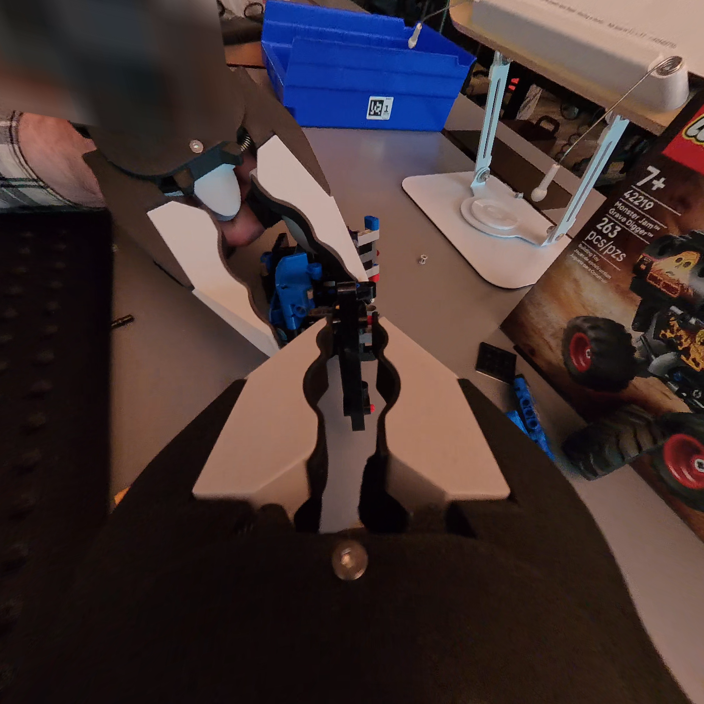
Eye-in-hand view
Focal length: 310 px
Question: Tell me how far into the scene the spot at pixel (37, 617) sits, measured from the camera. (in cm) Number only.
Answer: 12.8

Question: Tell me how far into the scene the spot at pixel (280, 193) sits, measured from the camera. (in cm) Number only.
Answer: 16.1

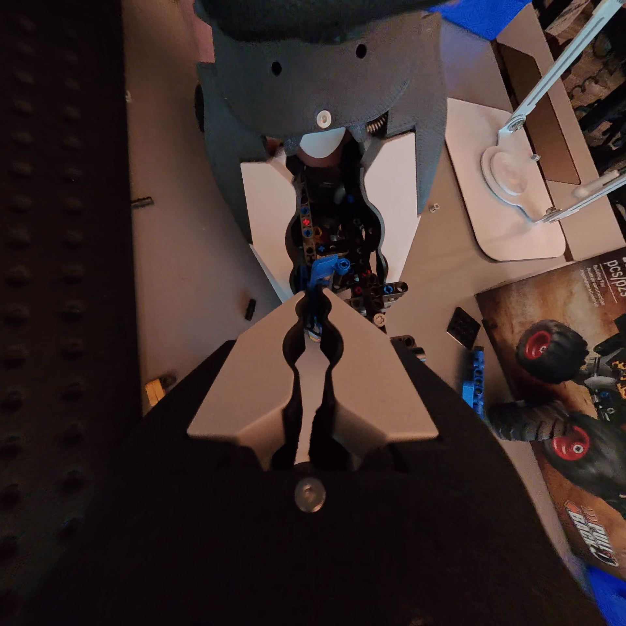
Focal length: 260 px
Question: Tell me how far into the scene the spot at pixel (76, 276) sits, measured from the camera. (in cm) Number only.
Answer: 15.0

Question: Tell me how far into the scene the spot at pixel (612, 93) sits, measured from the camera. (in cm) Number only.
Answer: 156.8

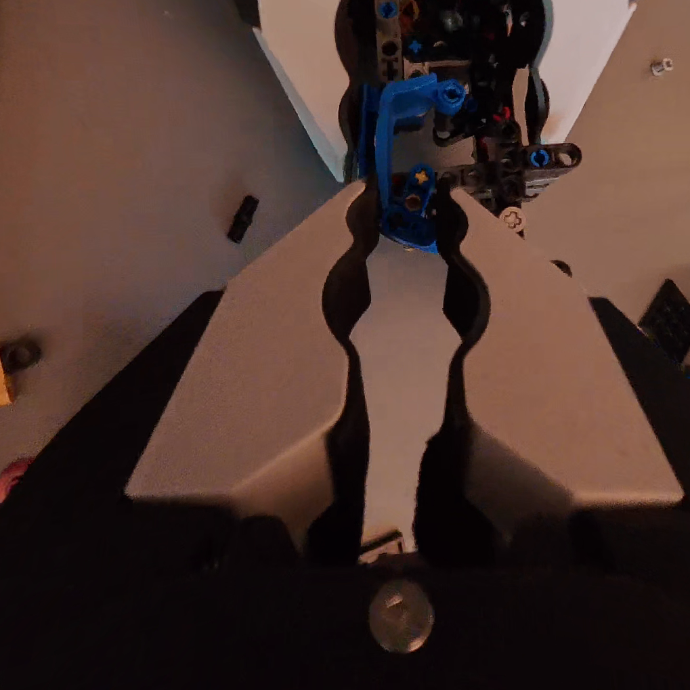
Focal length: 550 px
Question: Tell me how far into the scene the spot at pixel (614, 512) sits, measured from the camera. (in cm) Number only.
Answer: 6.4

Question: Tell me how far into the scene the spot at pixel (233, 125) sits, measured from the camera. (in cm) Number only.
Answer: 18.0

